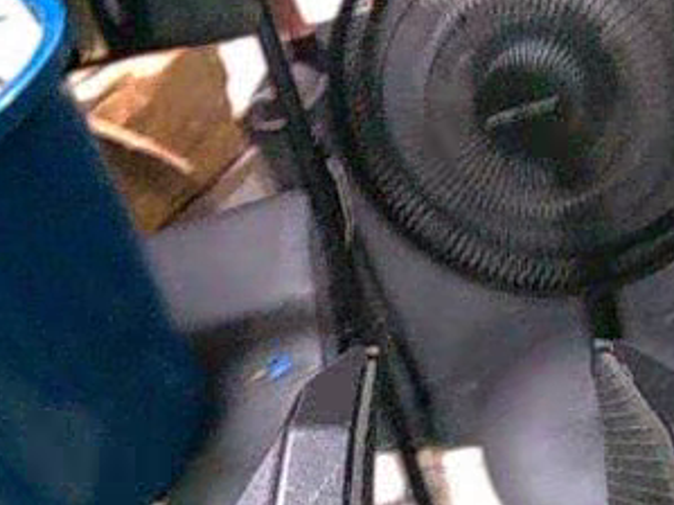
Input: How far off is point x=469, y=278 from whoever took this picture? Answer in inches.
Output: It's roughly 28.3in from the lens.
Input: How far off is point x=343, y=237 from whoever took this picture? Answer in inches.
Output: It's roughly 29.5in from the lens.
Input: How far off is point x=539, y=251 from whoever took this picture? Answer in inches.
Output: It's roughly 26.9in from the lens.
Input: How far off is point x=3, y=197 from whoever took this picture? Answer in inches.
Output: It's roughly 18.9in from the lens.
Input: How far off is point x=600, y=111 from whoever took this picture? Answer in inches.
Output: It's roughly 24.8in from the lens.
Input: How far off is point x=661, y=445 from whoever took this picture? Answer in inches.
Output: It's roughly 3.4in from the lens.
